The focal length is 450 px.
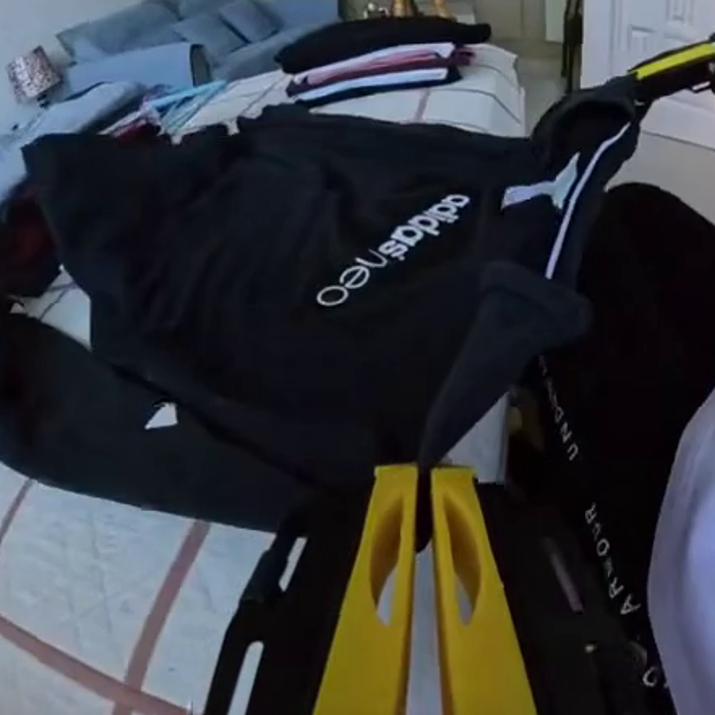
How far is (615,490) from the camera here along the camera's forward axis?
0.28 meters

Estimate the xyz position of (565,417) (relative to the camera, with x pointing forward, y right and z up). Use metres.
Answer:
(0.345, 0.168, -0.043)

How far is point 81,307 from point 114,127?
1.058ft

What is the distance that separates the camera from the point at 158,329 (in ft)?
1.20

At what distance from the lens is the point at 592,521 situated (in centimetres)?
28.6

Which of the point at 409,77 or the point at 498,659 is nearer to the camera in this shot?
the point at 498,659

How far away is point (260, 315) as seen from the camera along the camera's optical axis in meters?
0.35

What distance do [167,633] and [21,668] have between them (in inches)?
4.86

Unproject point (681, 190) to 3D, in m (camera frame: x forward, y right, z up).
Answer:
(1.622, 1.337, 0.804)

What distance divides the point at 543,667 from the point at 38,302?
0.68 meters

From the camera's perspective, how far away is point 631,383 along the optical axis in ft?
1.03

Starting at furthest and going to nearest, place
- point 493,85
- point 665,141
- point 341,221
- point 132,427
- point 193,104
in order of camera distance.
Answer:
1. point 665,141
2. point 193,104
3. point 493,85
4. point 341,221
5. point 132,427

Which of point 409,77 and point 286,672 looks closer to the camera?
point 286,672

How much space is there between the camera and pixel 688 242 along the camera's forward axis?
0.41m

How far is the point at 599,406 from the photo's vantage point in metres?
0.32

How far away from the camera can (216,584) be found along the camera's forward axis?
0.755 feet

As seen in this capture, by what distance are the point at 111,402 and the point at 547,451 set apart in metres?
0.35

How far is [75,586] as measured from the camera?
0.24m

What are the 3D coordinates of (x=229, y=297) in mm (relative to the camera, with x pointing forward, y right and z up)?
(374, -105, 52)

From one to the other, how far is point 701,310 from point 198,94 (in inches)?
52.42

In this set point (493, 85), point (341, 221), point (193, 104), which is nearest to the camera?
point (341, 221)

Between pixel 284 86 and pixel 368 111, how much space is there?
15.95 inches

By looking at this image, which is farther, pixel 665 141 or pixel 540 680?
pixel 665 141
